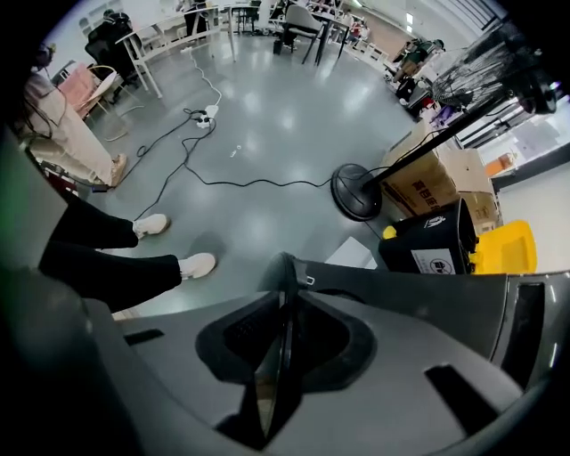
Camera distance of the surface at (360, 210)? Reply in plain English. Approximately 78.7 centimeters.
What's the range from the camera to the surface at (249, 246)? Reply in plain English. The surface at (249, 246) sits about 68.2 centimeters away.
Distance from camera: which is greater, the surface at (320, 214) or the surface at (394, 301)? Reply in plain English. the surface at (320, 214)
Distance of the surface at (181, 199) from the lens? Reply in plain English. It's 65.0 centimeters away.
The surface at (223, 238) and the surface at (264, 228): distance? Reply in plain English. I get 22.7 centimeters.
